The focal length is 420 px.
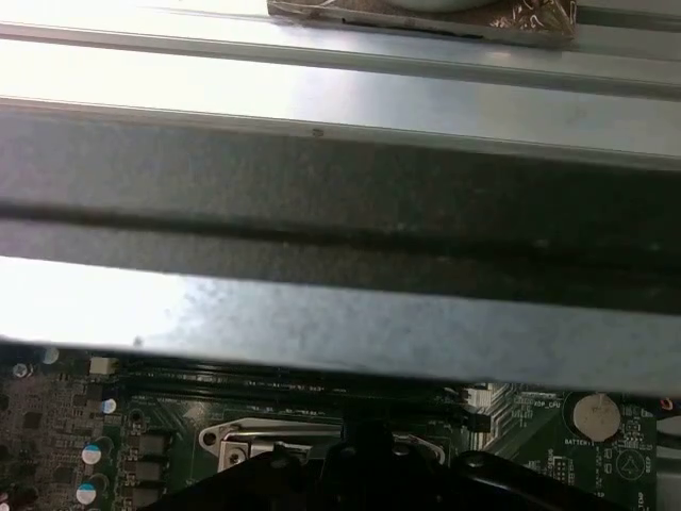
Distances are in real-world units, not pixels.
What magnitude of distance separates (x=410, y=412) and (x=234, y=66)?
19.0 centimetres

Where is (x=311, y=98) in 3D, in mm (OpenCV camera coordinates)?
(-14, -84, 219)

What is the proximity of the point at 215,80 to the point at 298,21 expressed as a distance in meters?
0.054

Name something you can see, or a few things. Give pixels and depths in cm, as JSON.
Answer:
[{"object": "case wall", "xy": [342, 212], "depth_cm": 3.4}]

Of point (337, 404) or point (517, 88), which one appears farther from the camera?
point (517, 88)

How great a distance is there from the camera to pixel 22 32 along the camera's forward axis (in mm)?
217

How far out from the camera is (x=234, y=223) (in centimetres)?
3.4

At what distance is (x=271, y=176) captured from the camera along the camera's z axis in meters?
0.034

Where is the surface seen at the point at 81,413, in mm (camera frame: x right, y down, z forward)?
(-108, 64, 175)

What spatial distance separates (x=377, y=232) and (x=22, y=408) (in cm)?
20.6

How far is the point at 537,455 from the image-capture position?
17.8 cm

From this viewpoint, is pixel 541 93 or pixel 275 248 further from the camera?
pixel 541 93

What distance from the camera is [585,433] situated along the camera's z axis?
0.569 feet

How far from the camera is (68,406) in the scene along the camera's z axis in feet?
0.576

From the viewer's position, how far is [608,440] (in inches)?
7.02

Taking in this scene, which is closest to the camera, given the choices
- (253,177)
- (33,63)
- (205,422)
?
(253,177)

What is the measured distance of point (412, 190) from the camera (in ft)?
0.111
